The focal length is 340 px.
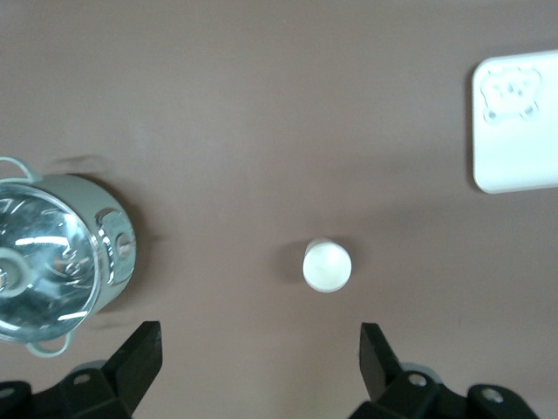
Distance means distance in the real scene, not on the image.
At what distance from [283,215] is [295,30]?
1.023ft

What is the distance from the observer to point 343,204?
606 mm

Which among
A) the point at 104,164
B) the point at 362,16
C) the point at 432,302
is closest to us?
the point at 362,16

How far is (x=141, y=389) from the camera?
0.130m

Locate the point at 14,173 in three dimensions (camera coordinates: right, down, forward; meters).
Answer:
(-0.476, -0.071, 0.596)

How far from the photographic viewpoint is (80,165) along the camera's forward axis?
59.5cm

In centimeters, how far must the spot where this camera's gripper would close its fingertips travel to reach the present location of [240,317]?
50.2

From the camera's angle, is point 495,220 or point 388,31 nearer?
point 388,31

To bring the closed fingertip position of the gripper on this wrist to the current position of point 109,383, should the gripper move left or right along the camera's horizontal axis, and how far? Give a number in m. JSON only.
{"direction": "left", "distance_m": 0.046}

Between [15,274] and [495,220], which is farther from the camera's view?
[495,220]

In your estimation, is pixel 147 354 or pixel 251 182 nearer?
pixel 147 354

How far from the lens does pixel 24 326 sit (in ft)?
1.692

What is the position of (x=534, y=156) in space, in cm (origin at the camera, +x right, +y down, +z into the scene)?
(44.3, -9.9, 58.8)

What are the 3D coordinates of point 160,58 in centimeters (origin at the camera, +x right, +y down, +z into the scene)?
(-20.3, -26.1, 56.4)

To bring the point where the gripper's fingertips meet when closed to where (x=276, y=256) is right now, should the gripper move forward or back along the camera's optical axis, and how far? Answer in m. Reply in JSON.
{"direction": "forward", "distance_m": 0.459}

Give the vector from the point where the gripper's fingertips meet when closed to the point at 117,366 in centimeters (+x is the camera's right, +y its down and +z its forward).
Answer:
(-4.6, -1.0, -4.9)

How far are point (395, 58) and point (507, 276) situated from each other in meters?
0.449

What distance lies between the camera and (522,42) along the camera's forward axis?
560 millimetres

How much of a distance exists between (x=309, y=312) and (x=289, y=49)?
1.539 feet

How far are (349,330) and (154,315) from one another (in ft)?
1.225

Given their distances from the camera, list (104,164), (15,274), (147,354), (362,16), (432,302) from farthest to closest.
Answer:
(432,302), (104,164), (362,16), (15,274), (147,354)

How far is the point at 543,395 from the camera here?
2.198ft

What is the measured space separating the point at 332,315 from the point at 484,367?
0.322 m

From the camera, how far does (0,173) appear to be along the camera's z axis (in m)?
0.596

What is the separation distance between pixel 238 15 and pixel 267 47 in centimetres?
6.9

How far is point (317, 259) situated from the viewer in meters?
0.534

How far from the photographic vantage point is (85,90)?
1.881 ft
